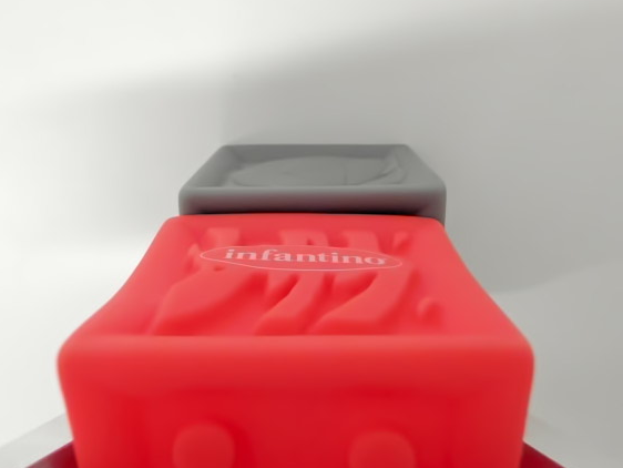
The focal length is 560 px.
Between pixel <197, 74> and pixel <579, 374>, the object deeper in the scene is pixel <579, 374>.
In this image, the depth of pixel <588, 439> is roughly 190 mm.
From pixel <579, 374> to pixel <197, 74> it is 150 mm.
